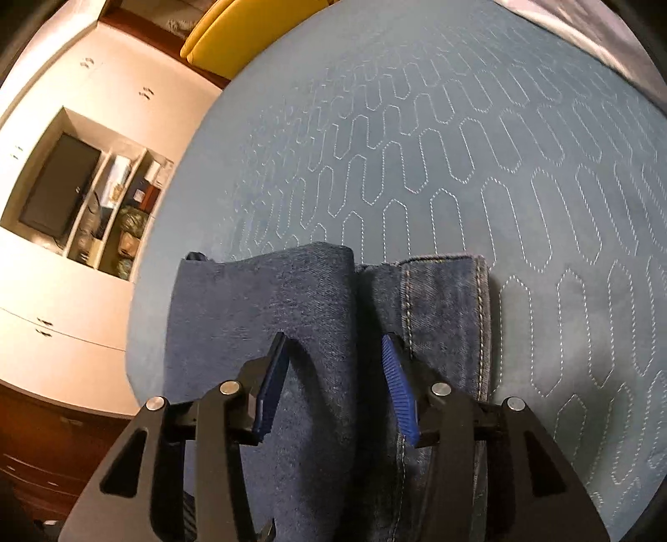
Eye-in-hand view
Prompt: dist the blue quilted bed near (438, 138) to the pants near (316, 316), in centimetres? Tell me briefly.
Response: The distance is about 16.9 cm.

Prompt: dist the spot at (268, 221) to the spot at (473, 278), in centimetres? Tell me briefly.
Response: The distance is about 22.9 cm.

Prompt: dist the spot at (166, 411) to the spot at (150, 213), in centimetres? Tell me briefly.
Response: The distance is about 195.5 cm.

